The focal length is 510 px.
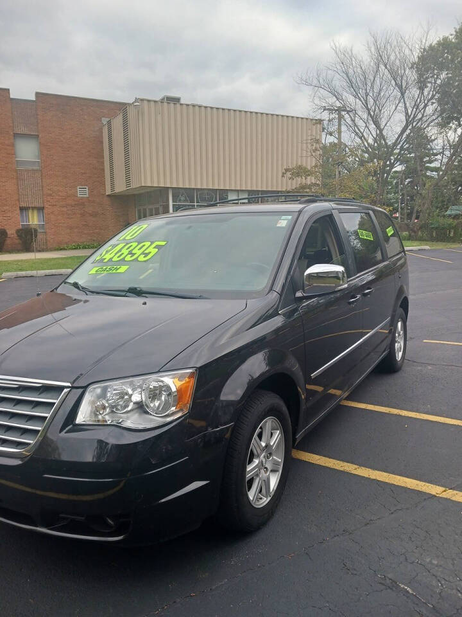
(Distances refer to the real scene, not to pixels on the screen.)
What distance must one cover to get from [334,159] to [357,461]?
22913 mm

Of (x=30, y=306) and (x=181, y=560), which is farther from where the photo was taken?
(x=30, y=306)

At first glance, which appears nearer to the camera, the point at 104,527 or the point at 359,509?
the point at 104,527

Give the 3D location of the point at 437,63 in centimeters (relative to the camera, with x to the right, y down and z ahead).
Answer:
(1176, -1388, 2884)

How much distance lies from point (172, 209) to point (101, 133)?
25.0 ft

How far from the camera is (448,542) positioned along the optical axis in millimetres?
2711

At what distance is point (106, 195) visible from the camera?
30719 mm

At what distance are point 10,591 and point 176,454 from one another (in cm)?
105

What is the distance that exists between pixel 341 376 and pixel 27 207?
2874cm

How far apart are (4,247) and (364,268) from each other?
27401mm

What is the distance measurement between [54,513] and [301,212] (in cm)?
252

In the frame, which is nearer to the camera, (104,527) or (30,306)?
(104,527)

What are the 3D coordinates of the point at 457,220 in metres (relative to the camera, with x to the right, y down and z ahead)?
(14.29, -5.56, 31.97)

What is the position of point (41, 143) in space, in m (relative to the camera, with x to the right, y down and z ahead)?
(-10.70, -9.28, 28.62)

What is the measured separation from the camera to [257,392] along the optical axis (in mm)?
2756

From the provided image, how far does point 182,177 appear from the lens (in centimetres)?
2594

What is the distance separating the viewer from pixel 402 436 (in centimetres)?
406

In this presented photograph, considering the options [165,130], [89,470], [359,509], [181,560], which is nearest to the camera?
[89,470]

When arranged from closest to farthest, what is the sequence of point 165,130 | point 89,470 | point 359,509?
point 89,470 → point 359,509 → point 165,130

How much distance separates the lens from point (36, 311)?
322 centimetres

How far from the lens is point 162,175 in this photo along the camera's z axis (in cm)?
2531

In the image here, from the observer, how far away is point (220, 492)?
8.20 feet

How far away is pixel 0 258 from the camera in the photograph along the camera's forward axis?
2383 centimetres
